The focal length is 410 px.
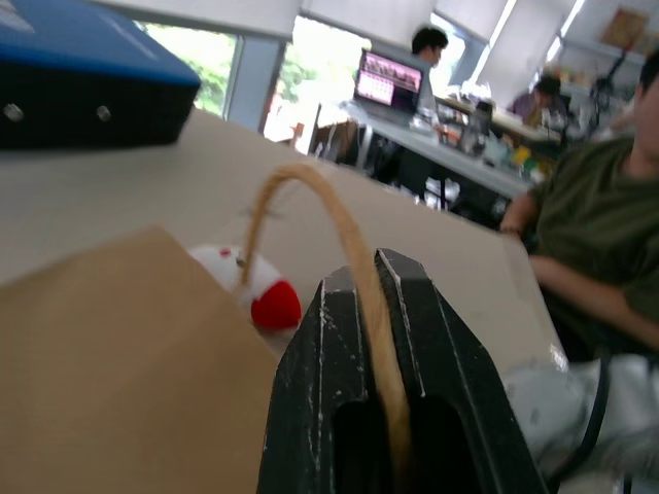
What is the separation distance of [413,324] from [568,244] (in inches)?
38.51

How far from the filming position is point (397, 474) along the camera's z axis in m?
0.057

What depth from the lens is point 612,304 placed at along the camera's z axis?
0.831 m

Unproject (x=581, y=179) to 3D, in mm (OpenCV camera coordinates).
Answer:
(575, -156, 923)

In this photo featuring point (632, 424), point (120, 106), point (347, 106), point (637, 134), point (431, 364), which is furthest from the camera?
point (347, 106)

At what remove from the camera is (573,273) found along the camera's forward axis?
87.7 centimetres

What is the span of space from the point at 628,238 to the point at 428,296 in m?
0.951

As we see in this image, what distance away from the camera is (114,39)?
480 millimetres

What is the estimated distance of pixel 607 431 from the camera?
0.818 ft

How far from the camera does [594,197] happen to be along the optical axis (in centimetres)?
87.9

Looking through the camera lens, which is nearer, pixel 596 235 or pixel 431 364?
pixel 431 364

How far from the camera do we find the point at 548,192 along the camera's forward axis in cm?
102.6

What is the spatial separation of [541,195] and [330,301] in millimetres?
1130

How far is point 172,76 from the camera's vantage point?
1.643 feet

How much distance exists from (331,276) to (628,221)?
973 millimetres

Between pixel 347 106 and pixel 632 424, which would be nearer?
pixel 632 424

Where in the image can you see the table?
[479, 273]

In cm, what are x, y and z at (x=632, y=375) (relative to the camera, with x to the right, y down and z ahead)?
(20.1, 8.6, 26.8)
